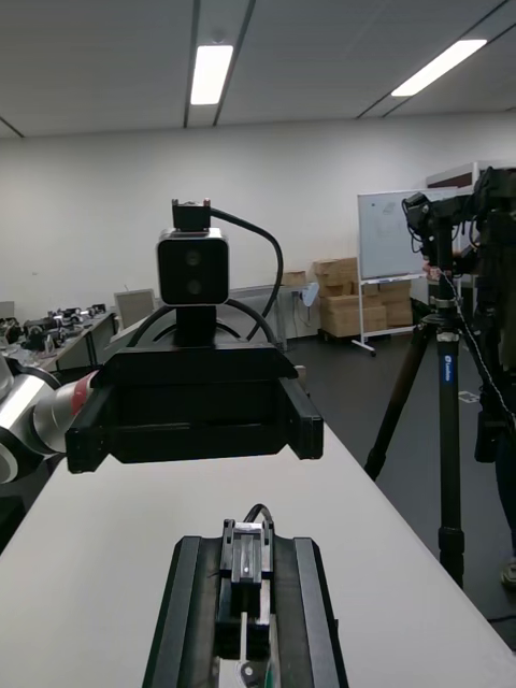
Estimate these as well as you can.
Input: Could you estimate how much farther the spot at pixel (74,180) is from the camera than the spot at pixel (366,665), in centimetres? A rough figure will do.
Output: 447 cm
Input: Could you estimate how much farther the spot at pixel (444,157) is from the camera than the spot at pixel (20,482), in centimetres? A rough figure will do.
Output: 301 cm
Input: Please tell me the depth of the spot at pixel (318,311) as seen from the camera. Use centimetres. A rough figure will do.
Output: 567 cm
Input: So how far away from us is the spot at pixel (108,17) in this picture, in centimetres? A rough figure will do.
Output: 297 cm
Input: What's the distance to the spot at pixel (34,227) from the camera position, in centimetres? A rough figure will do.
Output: 498 cm
